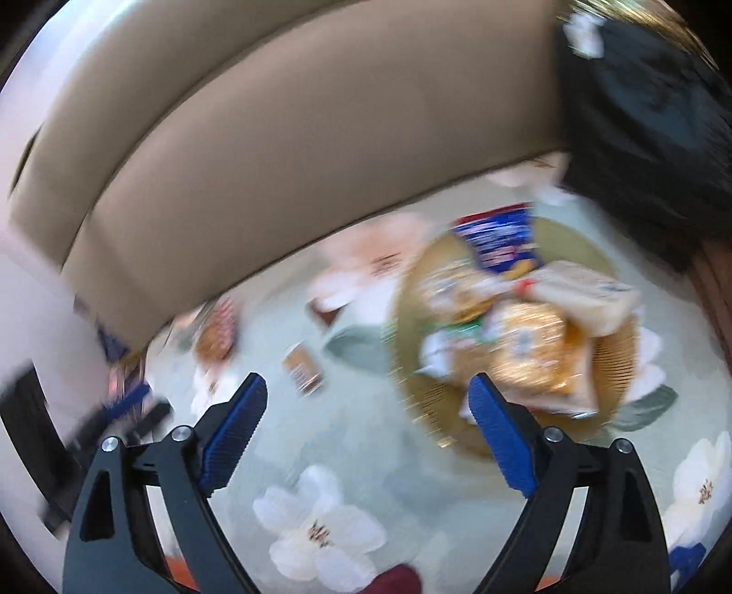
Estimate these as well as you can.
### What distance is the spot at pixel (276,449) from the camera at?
approx. 0.347 m

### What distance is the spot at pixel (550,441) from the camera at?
approx. 0.064 m

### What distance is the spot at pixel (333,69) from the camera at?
approx. 0.264 m

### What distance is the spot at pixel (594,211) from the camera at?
approx. 0.308 m

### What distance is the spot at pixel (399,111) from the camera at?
approx. 0.315 m

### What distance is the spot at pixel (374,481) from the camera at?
approx. 0.282 m

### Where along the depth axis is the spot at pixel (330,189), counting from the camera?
approx. 0.393 m

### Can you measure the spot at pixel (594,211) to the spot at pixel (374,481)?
approx. 0.483 m

